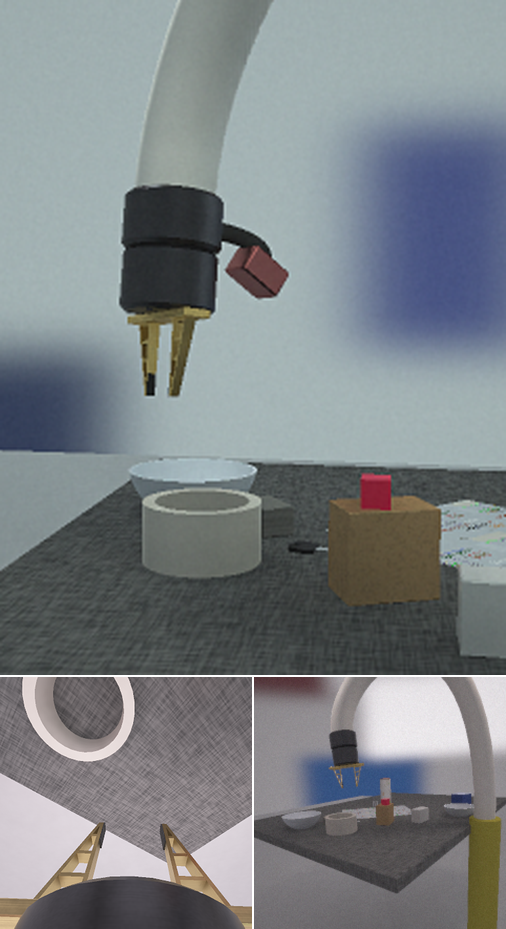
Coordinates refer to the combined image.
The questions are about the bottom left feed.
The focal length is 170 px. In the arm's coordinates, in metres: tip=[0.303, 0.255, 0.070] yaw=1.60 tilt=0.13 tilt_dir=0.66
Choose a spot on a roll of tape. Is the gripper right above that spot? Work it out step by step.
Roll of tape: at (63, 736)
Spot straight below the gripper: (126, 753)
Gap right in the picture: about -0.067 m
Gap up in the picture: about 0.029 m
Picture right, in the arm's axes = (cos(yaw), sin(yaw)) = (cos(1.60), sin(1.60)) = (-0.029, 1.000)
Picture up, in the arm's axes = (-sin(yaw), cos(yaw)) = (-1.000, -0.029)
Move = gap right * picture right + gap up * picture up = -0.067 * (-0.029, 1.000) + 0.029 * (-1.000, -0.029) = (-0.027, -0.068) m
Goal = tip + move = (0.303, 0.255) + (-0.027, -0.068) = (0.276, 0.187) m
Distance to move = sqrt((-0.027)^2 + (-0.068)^2) = 0.073 m
Lined up (within 0.02 m)? 0.073 >= 0.02, so no
